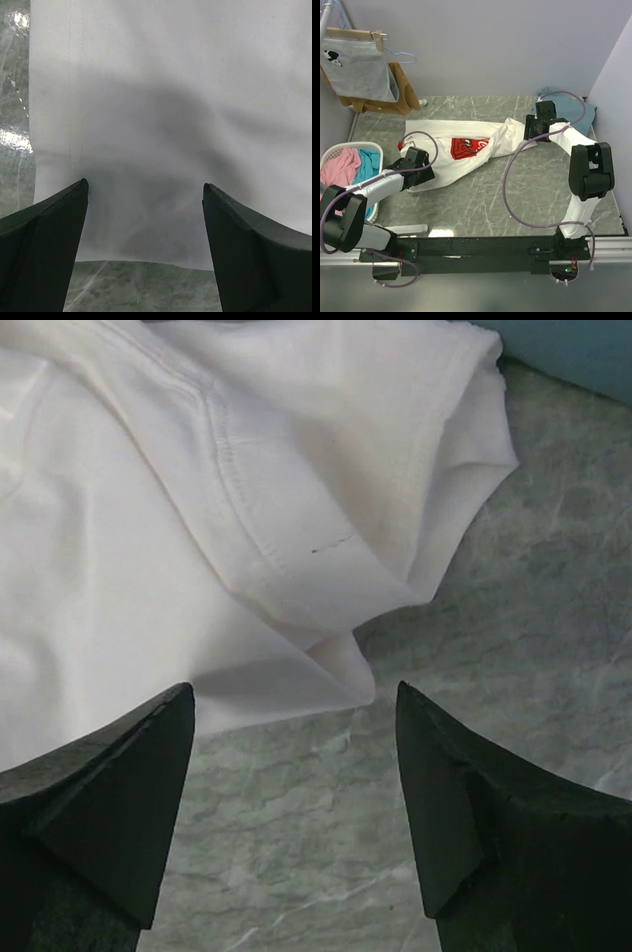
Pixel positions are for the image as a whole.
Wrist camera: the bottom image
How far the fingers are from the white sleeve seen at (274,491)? 2.3 inches
